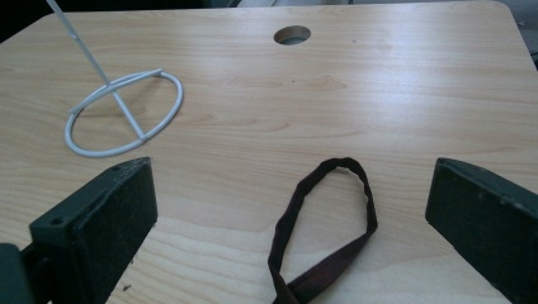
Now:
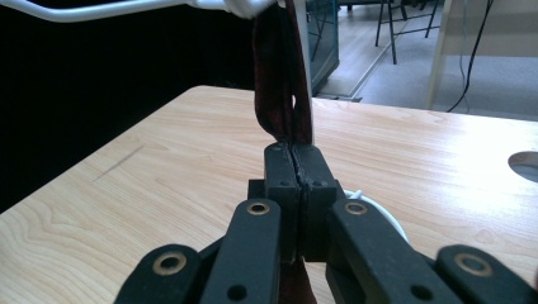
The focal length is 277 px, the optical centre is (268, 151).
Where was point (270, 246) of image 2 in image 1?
on the gripper
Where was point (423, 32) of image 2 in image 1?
out of view
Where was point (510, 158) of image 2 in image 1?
[277, 34]
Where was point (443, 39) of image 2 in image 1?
out of view
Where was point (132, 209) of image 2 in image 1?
out of view
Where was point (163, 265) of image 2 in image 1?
on the gripper
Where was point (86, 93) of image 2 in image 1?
out of view
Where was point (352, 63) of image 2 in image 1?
out of view
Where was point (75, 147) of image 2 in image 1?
out of view
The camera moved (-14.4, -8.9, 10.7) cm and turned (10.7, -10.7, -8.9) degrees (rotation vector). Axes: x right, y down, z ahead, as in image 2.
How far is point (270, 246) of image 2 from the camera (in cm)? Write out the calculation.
In image 1: it moves with the camera, so can't triangulate
Depth by eye ~ 5.9 cm
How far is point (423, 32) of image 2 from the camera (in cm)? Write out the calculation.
In image 1: out of view, so can't triangulate
Depth by eye ~ 235.4 cm
